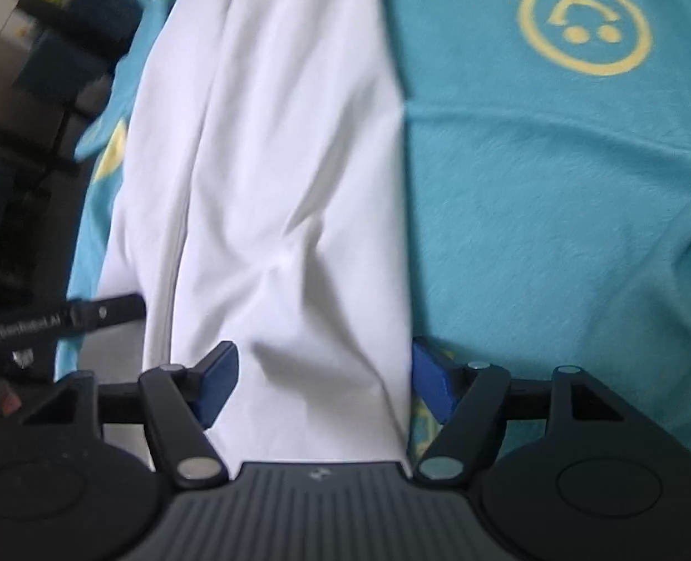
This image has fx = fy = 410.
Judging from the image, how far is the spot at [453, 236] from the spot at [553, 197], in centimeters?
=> ~4.6 cm
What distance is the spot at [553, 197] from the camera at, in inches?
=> ~6.0 in
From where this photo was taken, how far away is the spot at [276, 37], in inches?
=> ~8.0 in
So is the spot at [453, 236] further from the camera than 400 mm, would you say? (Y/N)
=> N
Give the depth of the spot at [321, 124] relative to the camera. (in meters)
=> ~0.189 m
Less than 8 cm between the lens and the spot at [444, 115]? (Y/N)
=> N
